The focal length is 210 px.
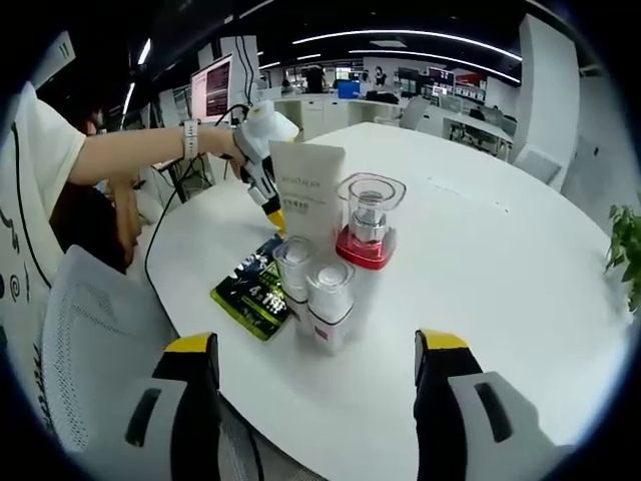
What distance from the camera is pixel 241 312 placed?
24.4 cm

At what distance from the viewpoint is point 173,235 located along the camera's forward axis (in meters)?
0.379

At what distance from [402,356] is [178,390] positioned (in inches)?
8.25

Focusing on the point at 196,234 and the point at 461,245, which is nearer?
the point at 461,245

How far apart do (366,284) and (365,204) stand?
0.058 m

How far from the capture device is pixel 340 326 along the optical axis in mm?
154

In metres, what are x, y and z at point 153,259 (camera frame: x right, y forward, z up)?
(-0.325, 0.329, -0.035)

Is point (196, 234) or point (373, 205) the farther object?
point (196, 234)

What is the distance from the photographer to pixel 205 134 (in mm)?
248

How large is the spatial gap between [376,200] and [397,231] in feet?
0.803

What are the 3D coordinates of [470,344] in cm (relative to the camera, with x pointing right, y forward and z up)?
(18.1, 18.1, -12.2)

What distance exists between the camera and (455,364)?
0.219 ft

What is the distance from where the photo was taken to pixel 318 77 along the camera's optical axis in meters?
3.040

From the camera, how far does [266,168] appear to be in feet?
1.102

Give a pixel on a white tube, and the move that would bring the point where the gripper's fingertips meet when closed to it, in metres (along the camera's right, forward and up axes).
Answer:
(306,192), offset (-0.018, 0.013, 0.088)

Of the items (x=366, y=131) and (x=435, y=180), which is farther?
(x=366, y=131)

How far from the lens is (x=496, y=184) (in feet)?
1.543

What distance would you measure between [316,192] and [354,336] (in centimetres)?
16.3

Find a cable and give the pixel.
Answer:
(155, 231)
